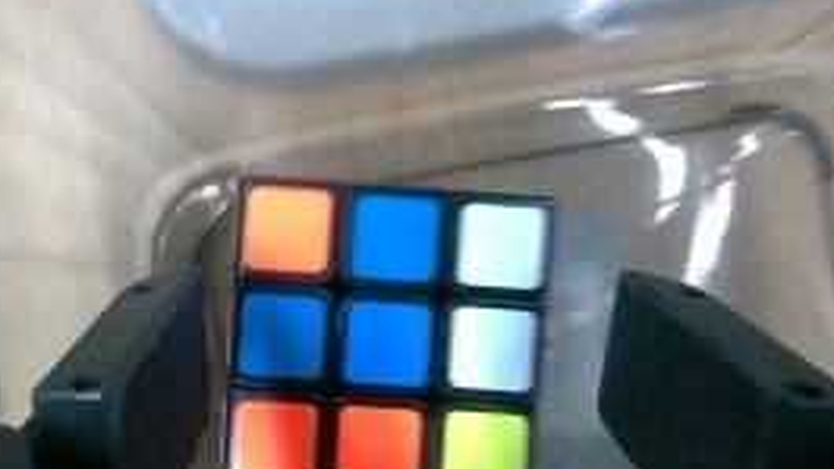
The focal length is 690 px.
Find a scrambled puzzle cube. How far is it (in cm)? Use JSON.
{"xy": [388, 294], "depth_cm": 9.9}
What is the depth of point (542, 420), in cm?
18.1
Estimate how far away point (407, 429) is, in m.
0.098
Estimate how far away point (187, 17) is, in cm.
17.8
